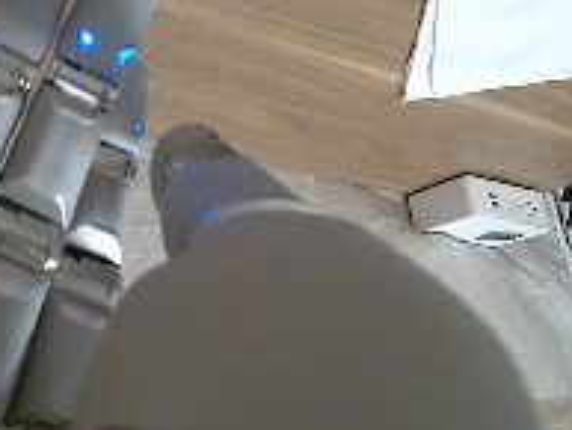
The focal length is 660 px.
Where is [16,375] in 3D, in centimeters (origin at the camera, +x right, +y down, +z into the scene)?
(-4.5, 2.6, 10.6)

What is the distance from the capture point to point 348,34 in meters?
0.532

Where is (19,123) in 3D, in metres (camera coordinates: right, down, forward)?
(-0.048, -0.016, 0.114)

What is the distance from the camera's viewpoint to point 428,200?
87.0 centimetres

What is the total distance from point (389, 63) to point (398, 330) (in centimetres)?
54.0

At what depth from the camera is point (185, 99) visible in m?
0.573

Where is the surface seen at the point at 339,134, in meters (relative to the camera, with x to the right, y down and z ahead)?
(0.041, -0.070, 0.692)

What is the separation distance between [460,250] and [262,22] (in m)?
0.483

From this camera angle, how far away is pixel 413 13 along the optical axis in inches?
20.64

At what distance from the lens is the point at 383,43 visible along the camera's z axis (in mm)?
554

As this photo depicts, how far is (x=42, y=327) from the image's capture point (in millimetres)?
113

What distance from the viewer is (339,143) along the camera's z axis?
712mm

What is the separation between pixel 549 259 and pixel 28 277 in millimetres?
960

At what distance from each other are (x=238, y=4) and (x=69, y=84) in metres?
0.368

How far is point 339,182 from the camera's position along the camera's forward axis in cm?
81.2

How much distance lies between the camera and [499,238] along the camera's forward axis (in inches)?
36.42
